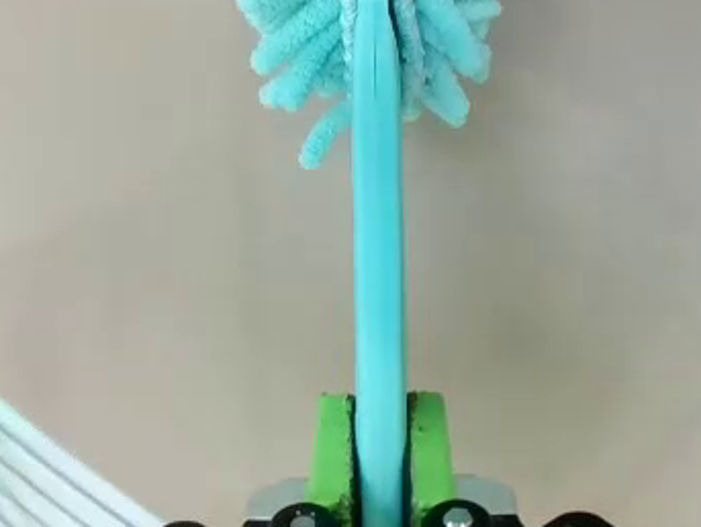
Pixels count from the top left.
**Question:** Can you tell how far the point at (321, 280) is from the camera in centimeters? Round it.
**Answer:** 33

**Question:** What's the distance to the point at (595, 499) from the camera position in centimeters? Round it.
**Answer:** 31

**Question:** Guess how far the point at (160, 111) is from the lens. Give it in centimeters. Round it.
**Answer:** 34

**Question:** Does the point at (246, 419) appear closer to the camera than the point at (348, 507) in this picture? Yes or no?
**Answer:** no

**Question:** whats closer to the camera the point at (679, 86) or the point at (64, 323)
**Answer:** point at (679, 86)

**Question:** distance from the point at (64, 323) to the point at (160, 111) in centimeters? Round it.
**Answer:** 13

